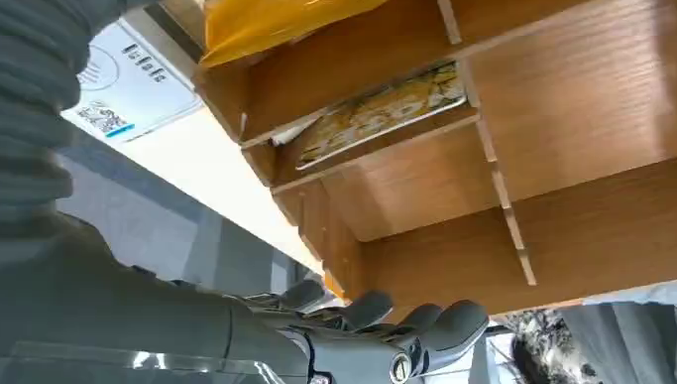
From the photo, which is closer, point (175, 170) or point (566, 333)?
point (175, 170)

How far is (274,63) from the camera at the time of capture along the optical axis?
0.202m

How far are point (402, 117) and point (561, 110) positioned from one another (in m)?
0.122

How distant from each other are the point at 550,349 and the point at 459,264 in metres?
0.571

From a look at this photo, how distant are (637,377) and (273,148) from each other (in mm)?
628

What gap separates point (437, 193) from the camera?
0.240 metres

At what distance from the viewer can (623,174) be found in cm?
21.9

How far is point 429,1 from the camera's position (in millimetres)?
170

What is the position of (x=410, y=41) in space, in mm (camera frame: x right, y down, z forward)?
(28, -57, 164)

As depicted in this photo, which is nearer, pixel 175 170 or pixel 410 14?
pixel 410 14

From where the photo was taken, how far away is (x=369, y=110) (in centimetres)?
14.6

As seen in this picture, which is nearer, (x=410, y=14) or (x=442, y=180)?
(x=410, y=14)

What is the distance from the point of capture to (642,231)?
7.93 inches

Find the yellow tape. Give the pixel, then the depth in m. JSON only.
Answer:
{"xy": [332, 2], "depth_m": 0.156}

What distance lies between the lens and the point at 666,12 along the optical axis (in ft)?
0.565

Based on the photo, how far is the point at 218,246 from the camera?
3.735ft

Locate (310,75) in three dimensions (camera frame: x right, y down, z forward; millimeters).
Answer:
(-11, -49, 184)

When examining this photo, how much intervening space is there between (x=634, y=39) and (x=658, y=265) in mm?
103
